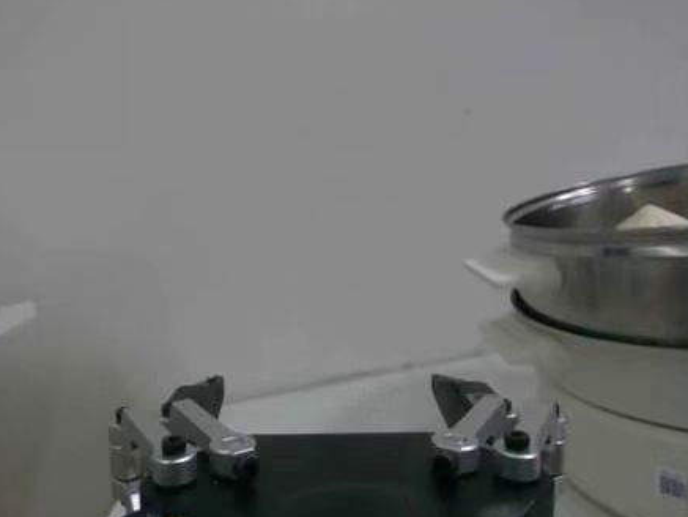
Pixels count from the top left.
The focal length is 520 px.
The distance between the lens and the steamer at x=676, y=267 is 30.7 cm.
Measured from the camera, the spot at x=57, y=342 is 72.7 cm away.
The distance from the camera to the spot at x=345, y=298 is 71.7 cm.
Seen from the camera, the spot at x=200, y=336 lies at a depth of 72.6 cm.
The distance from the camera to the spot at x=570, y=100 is 67.6 cm.
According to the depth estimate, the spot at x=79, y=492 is 76.9 cm from the camera.
